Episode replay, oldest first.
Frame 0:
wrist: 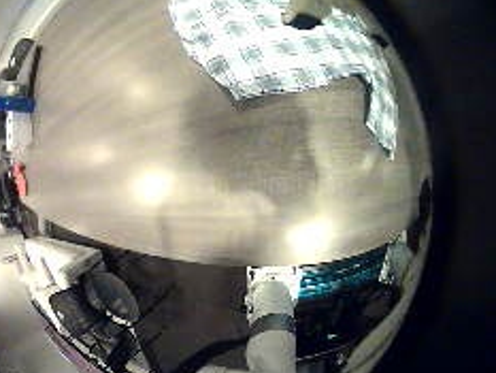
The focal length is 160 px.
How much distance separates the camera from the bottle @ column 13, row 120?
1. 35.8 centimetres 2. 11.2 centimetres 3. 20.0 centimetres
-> 2
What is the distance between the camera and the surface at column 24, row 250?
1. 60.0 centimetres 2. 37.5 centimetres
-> 1
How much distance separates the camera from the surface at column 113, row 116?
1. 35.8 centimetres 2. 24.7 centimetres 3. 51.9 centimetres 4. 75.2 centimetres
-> 2
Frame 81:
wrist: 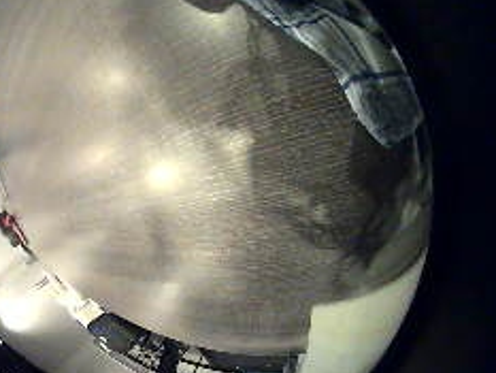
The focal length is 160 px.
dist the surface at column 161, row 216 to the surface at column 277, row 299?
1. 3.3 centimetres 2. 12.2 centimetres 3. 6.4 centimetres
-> 2
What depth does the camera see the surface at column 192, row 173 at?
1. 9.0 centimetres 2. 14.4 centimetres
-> 1
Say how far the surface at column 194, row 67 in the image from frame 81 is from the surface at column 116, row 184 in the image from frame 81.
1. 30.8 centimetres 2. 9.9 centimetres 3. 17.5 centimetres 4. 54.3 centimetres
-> 2
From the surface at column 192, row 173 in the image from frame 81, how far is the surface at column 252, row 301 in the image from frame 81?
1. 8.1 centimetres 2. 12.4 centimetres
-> 2
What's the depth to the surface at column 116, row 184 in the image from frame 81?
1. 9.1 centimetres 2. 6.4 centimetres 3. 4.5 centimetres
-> 1
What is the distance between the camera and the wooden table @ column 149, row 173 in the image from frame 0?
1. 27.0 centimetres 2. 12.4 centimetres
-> 1
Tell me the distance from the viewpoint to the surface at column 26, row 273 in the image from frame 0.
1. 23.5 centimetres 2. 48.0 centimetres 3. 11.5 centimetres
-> 2
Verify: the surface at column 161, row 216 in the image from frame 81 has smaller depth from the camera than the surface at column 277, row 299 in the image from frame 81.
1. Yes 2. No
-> 1
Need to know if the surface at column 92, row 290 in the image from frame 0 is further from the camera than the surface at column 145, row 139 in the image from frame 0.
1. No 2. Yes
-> 2
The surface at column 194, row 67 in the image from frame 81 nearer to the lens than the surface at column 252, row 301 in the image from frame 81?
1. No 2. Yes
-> 2
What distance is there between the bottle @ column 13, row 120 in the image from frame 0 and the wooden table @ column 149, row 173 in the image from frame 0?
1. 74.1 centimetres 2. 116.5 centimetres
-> 1
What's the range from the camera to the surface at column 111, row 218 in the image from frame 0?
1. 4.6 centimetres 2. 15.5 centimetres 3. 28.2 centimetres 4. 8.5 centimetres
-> 3
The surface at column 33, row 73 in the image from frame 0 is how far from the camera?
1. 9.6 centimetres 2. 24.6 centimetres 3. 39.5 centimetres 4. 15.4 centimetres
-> 4
